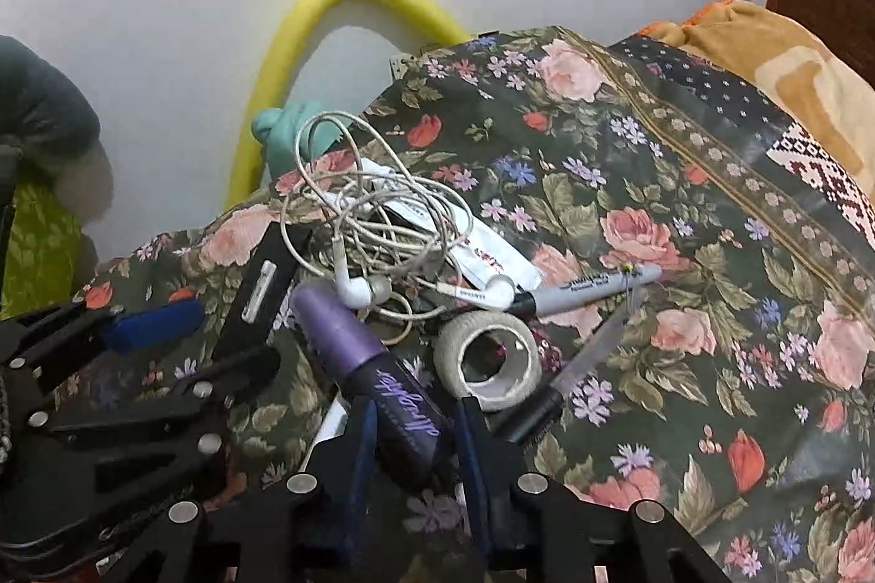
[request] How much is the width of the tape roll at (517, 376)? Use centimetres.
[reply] 3.8cm.
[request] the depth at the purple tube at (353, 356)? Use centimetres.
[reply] 13.3cm.
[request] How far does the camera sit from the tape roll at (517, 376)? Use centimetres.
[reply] 13.9cm.
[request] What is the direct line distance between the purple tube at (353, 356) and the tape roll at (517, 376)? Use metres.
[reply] 0.060m.
